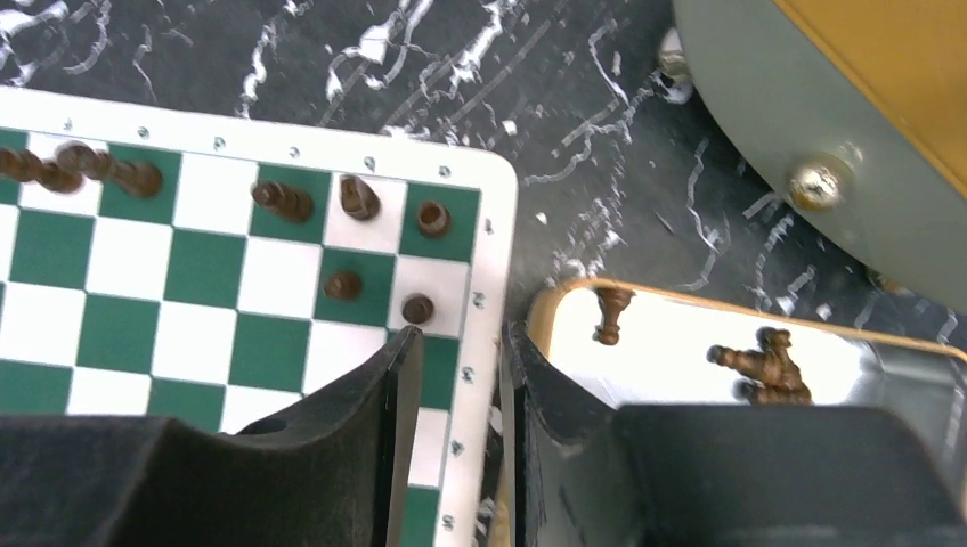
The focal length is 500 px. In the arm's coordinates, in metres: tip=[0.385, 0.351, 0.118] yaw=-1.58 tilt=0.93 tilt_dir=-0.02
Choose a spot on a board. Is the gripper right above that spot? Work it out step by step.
Board: pixel (162, 296)
Spot straight below the gripper: (463, 325)
Gap right in the picture ≈ -0.147 m
Gap up in the picture ≈ 0.015 m
Picture right, in the arm's axes = (cos(yaw), sin(yaw)) = (cos(-1.58), sin(-1.58)) = (-0.009, -1.000)
Picture up, in the arm's axes = (-sin(yaw), cos(yaw)) = (1.000, -0.009)
Move = gap right × picture right + gap up × picture up = -0.147 × (-0.009, -1.000) + 0.015 × (1.000, -0.009) = (0.016, 0.147) m
New position = tip + move = (0.385, 0.351) + (0.016, 0.147) = (0.401, 0.498) m
Length of the move = √(0.016² + 0.147²) = 0.148 m
Lined up (within 0.02 m)? 0.148 ≥ 0.02, so no
